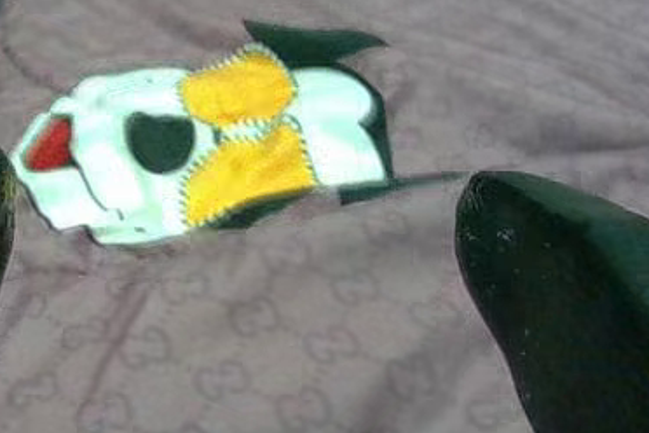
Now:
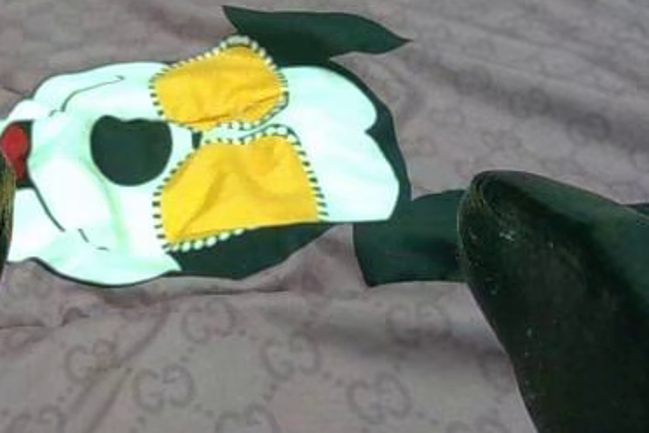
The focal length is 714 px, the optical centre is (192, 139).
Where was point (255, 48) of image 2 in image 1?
[269, 53]
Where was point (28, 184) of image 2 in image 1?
[73, 165]
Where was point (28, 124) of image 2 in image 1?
[69, 117]
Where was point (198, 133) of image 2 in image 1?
[217, 129]
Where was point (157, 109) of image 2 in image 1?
[183, 107]
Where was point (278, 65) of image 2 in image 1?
[289, 67]
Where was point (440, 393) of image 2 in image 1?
[420, 324]
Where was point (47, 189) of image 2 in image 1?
[90, 172]
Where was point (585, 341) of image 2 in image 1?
on the gripper
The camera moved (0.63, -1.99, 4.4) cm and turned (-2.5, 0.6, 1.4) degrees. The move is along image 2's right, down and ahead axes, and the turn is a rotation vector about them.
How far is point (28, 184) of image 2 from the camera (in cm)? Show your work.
In image 1: (73, 165)
Lens distortion: small
Without the rotation = (73, 165) rotated by (2.5, -0.6, -1.4) degrees = (66, 137)
Parallax in y = 137 - 184 = -47 px
Pixels from centre = 137 - 139 = -2 px
Depth = (focal length * move down - pixels from centre * move ahead) / parallax = (714 * (-1.99) - (-2) * 4.4) / (-47) = (-1420.86 - (-8.8)) / (-47) = -1412.06 / (-47) = 30.0 cm
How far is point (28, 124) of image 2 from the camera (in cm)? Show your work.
In image 1: (69, 117)
Lens distortion: small
Without the rotation = (69, 117) rotated by (2.5, -0.6, -1.4) degrees = (60, 89)
Parallax in y = 89 - 124 = -35 px
Pixels from centre = 89 - 139 = -50 px
Depth = (focal length * move down - pixels from centre * move ahead) / parallax = (714 * (-1.99) - (-50) * 4.4) / (-35) = (-1420.86 - (-220)) / (-35) = -1200.86 / (-35) = 34.3 cm
